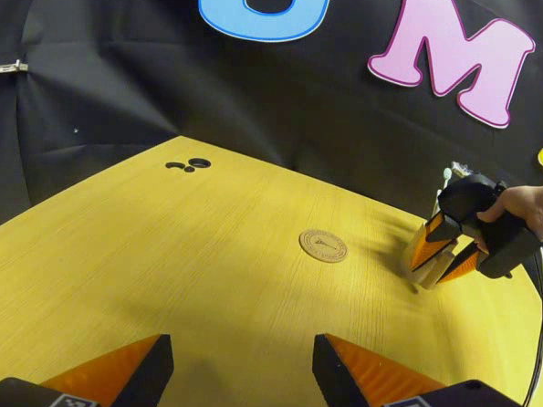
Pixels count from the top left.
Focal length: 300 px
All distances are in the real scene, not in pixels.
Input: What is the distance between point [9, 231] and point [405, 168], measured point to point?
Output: Approx. 81.8 cm.
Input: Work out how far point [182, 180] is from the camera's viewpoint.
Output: Approx. 57.3 cm.
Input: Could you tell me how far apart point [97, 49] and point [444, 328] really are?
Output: Approx. 99.1 cm.
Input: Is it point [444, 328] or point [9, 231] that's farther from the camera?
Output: Point [444, 328].
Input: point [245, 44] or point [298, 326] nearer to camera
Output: Point [298, 326].
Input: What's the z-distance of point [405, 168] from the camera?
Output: Approx. 66.9 cm.
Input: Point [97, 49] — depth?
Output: Approx. 54.0 cm.
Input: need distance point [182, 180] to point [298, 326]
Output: Approx. 39.5 cm.
